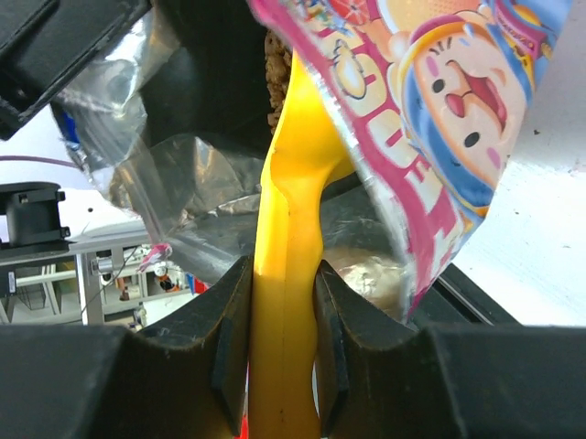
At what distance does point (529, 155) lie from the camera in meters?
0.265

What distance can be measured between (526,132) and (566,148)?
3.1 centimetres

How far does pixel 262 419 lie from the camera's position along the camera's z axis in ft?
0.343

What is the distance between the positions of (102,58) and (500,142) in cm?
18.8

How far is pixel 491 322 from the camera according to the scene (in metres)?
0.309

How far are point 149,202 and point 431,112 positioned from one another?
0.150 metres

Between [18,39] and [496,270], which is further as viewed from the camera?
[496,270]

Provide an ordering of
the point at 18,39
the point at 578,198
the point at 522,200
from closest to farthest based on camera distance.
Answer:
1. the point at 18,39
2. the point at 578,198
3. the point at 522,200

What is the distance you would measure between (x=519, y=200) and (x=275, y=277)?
0.242m

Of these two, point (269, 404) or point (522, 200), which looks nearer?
point (269, 404)

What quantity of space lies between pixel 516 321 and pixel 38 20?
0.364 metres

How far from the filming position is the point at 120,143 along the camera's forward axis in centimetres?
18.3

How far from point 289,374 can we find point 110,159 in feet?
0.463

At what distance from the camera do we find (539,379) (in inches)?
1.20

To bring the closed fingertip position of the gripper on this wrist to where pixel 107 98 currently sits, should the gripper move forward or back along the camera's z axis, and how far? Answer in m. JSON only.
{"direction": "forward", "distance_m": 0.027}

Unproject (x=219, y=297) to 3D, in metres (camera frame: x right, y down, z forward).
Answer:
(-0.019, 0.021, 0.096)

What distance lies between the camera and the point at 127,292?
304.7cm

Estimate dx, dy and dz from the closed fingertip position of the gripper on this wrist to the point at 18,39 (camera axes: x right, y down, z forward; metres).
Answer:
(-0.119, -0.099, 0.011)

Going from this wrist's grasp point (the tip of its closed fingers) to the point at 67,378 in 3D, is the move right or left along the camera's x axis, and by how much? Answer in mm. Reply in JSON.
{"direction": "left", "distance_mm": 16}

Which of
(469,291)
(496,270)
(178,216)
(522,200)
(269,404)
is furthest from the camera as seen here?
(469,291)

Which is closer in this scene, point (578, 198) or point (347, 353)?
point (347, 353)

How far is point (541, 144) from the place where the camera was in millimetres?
257

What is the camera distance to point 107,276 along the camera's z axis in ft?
3.356

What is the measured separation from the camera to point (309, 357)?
110 millimetres

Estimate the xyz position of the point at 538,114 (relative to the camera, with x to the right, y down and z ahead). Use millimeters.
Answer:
(178, -75, 256)

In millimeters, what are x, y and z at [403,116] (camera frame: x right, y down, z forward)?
(40, -36, 127)

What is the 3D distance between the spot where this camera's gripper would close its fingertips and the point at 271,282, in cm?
3.0
